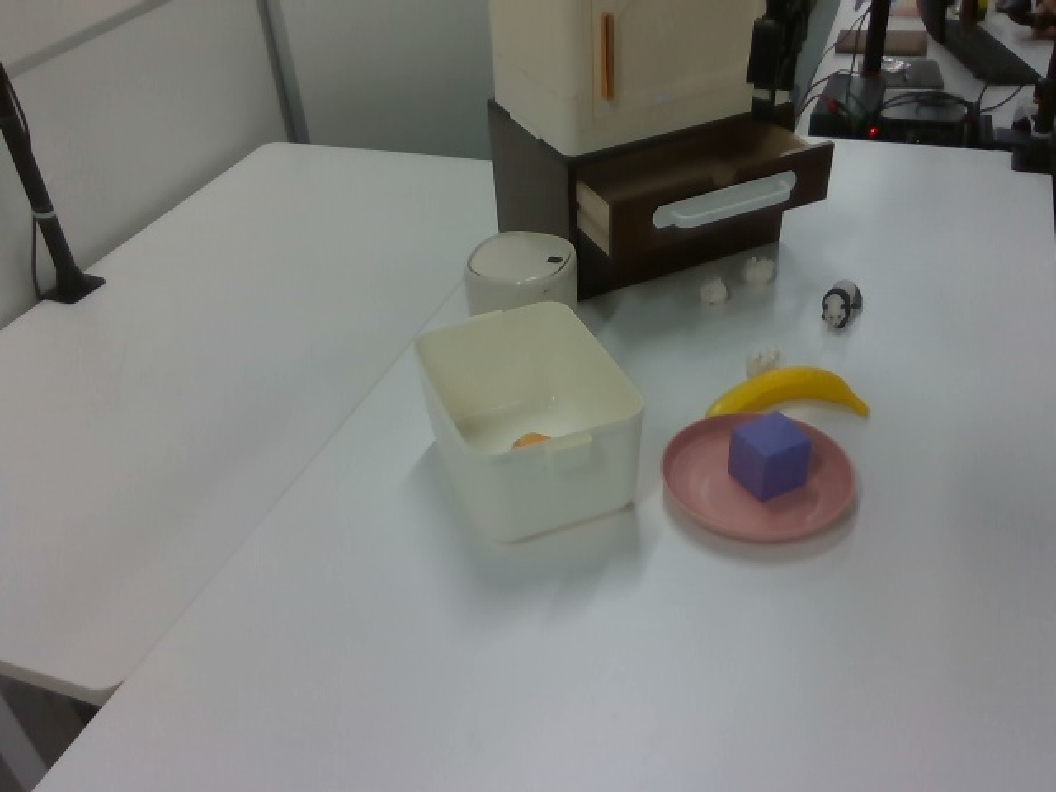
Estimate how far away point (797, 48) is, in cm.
104.7
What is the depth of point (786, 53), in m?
0.978
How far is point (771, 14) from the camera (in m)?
0.962
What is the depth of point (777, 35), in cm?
94.1
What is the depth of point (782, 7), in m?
0.955
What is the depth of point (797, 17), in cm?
99.8
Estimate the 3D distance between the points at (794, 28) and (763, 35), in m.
0.051
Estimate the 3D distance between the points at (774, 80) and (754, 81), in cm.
1.9
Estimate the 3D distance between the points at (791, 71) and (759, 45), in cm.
12.8
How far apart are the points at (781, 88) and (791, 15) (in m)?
0.113
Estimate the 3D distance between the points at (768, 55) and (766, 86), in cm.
3.0
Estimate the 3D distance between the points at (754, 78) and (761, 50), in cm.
2.7
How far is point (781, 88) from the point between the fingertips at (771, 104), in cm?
4.4
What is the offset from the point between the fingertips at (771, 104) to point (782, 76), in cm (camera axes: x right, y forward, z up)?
1.8, 2.3, 3.6
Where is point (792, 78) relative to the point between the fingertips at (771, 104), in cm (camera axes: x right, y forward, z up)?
2.7, 1.9, 3.4
